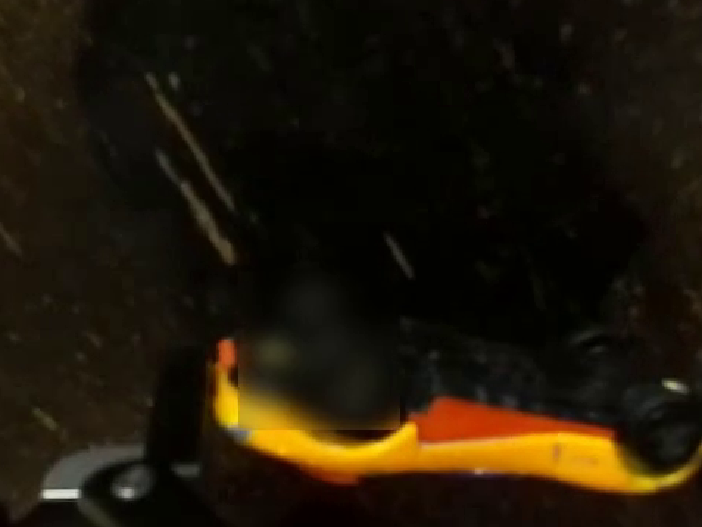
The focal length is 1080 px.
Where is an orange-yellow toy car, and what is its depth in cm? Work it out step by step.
Position in the image: (418, 399)
Edge pixels: (213, 397), (701, 416)
Size in pixels = √((701 − 213)² + (416 − 397)²) = 488 px
Real size ≈ 6.7 cm
Depth = focal length × real size / size in pixels = 1080 × 6.7 / 488 = 14.8 cm
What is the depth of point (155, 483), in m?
0.119
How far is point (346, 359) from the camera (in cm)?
14.4
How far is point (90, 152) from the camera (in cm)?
15.2
